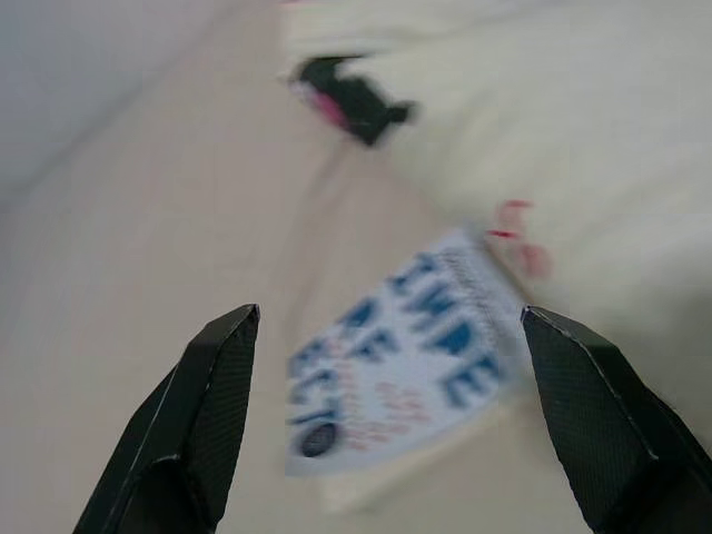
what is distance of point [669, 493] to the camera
6.6 cm.

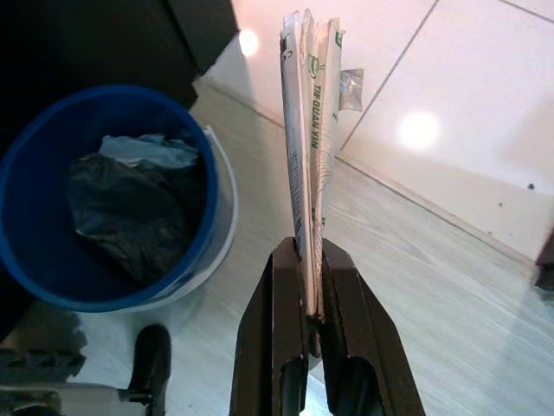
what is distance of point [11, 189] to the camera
47.4 cm.

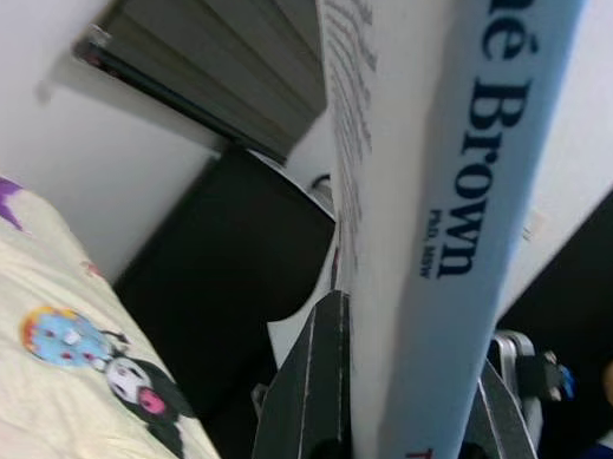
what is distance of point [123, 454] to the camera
62.6 cm.

